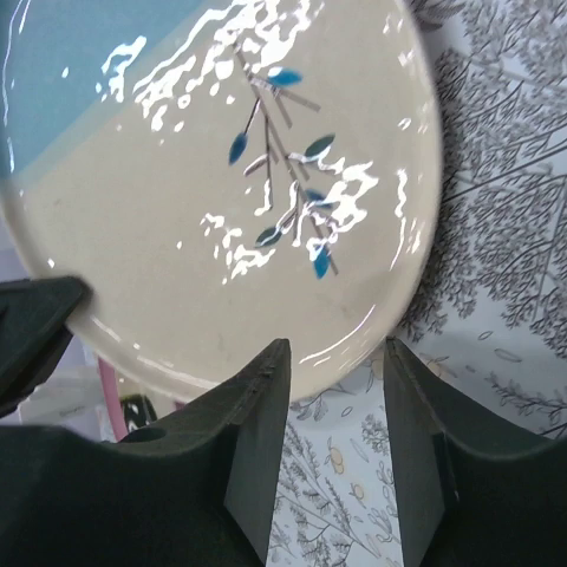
Query: How far off are the gripper fingertips from the plate @ x=226, y=162? Roughly is fine. Use a full sentence.
Result: The plate @ x=226, y=162 lies roughly 87mm from the fingertips.
